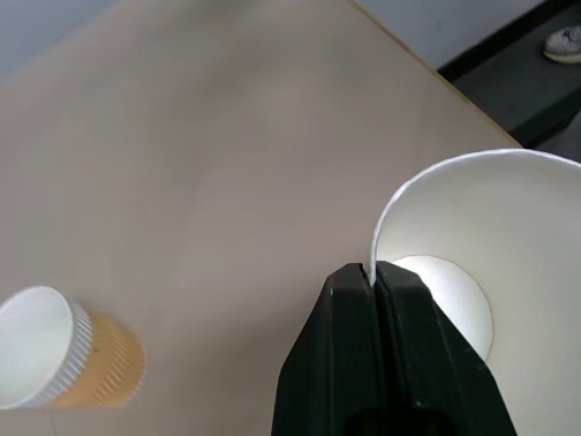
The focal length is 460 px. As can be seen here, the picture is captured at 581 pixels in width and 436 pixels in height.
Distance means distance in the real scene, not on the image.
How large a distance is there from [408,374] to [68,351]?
10.29 inches

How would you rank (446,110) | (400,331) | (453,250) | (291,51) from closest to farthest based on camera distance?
(400,331), (453,250), (446,110), (291,51)

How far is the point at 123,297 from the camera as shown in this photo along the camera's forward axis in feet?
1.244

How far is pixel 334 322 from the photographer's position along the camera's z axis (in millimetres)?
69

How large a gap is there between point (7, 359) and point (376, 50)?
361 millimetres

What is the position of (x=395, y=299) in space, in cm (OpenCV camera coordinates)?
(1.7, 1.3, 7.2)

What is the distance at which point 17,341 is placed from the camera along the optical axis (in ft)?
0.983

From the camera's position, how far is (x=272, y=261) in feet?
1.124

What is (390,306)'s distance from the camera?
72 millimetres

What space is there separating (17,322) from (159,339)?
0.095 meters

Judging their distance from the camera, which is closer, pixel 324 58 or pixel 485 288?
pixel 485 288

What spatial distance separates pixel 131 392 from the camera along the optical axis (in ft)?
1.107

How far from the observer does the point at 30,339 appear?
0.300 meters

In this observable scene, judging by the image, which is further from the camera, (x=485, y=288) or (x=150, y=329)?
(x=150, y=329)

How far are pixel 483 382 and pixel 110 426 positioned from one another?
0.342 metres

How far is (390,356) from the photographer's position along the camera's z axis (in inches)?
2.58

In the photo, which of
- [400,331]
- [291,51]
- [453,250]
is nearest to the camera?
[400,331]

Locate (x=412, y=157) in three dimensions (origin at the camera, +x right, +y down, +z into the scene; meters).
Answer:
(0.091, -0.045, 0.339)

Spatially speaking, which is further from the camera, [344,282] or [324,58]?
[324,58]

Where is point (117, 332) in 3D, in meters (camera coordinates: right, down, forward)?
(-0.121, 0.081, 0.321)

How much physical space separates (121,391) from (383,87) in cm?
31.0

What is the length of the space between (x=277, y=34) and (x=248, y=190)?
17.2cm

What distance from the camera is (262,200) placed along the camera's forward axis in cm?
36.9
